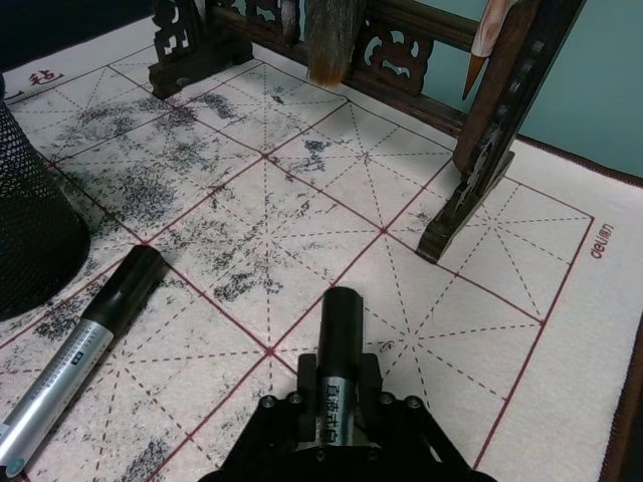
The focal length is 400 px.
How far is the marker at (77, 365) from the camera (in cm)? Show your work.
True span ≈ 1.6 cm
Endpoints: (58, 351), (88, 373)
Apparent span = √((88 - 58)² + (373 - 351)²) = 37 px
Depth = focal length · true span / apparent span = 400 · 1.6 / 37 = 17.3 cm
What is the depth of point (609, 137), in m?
0.277
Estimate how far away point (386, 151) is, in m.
0.291
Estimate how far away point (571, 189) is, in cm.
27.0
